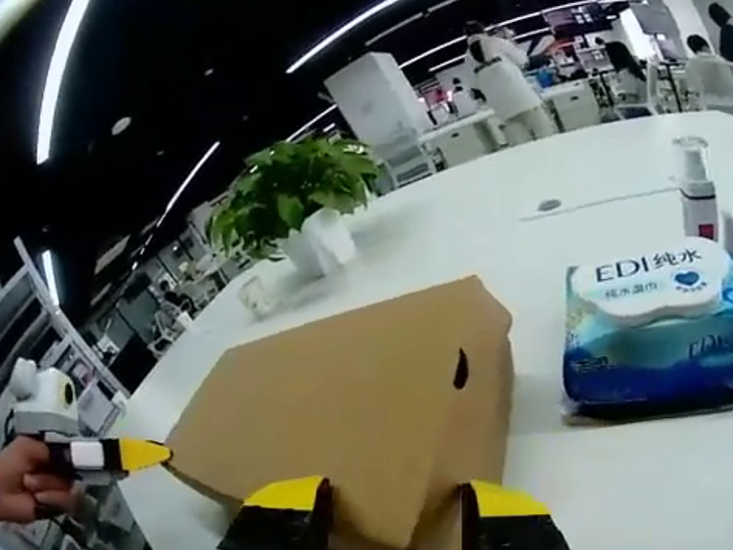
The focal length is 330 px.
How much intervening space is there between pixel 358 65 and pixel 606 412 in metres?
5.84

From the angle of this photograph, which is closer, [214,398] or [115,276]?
[214,398]

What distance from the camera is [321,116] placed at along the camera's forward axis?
222.31 inches

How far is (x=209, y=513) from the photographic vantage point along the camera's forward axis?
0.841 ft

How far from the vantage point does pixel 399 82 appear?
4.87m

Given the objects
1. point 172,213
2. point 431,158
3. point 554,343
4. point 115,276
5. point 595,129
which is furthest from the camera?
point 172,213

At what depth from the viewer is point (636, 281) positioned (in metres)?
0.14

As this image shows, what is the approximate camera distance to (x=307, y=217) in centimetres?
64.6

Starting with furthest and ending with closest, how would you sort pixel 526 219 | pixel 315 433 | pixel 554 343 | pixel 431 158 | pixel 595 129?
1. pixel 431 158
2. pixel 595 129
3. pixel 526 219
4. pixel 554 343
5. pixel 315 433

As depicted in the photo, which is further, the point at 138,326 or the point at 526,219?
the point at 138,326

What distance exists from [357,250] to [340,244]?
5.8 centimetres

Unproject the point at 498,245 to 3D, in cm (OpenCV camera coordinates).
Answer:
(17.1, -4.3, 40.7)

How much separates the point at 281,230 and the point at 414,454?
0.59m

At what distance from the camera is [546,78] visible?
12.707ft

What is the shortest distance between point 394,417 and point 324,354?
2.96 inches

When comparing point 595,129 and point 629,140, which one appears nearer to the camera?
point 629,140

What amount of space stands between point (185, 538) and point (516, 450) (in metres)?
0.36

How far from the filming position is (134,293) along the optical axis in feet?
16.42

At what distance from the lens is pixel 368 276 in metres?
0.57

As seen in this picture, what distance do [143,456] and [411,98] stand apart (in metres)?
5.84

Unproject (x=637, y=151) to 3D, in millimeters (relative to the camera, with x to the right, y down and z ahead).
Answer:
(509, -275, 445)

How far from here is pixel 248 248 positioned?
726 millimetres

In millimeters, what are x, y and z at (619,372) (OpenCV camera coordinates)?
(135, 47, 131)
